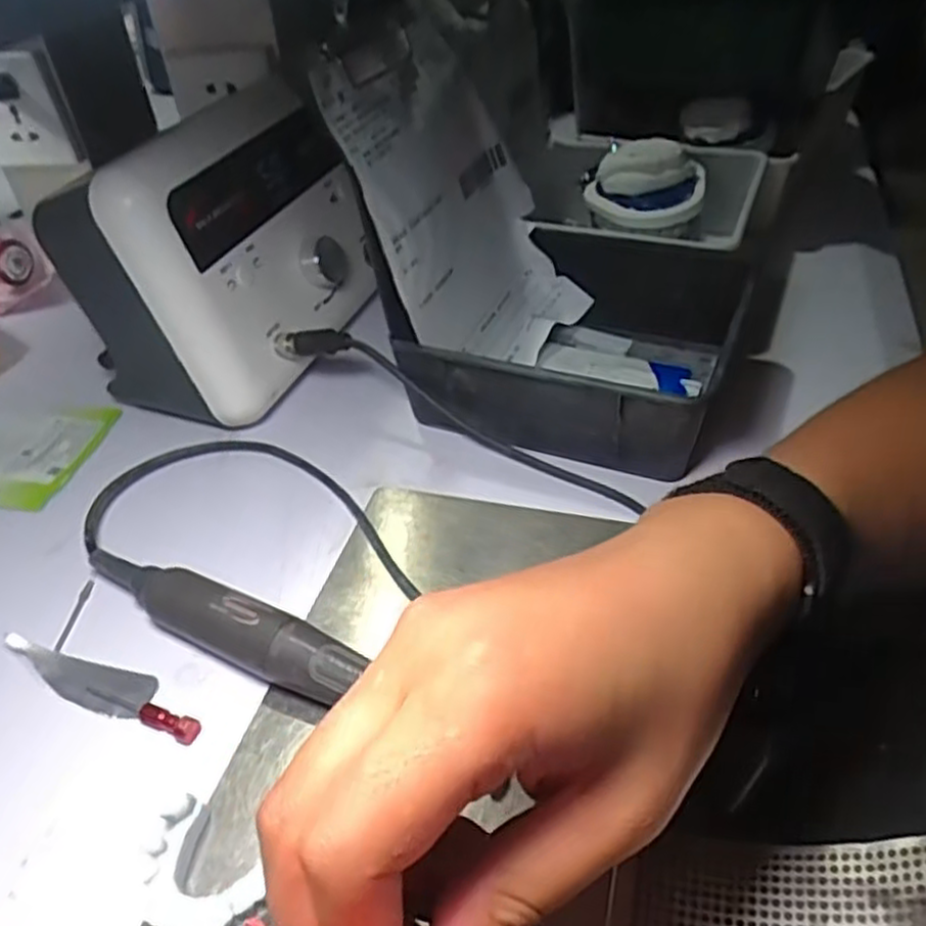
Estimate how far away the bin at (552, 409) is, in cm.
44.9
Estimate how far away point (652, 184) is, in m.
0.488
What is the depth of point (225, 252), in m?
0.390
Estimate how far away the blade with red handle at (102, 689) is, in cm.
32.7
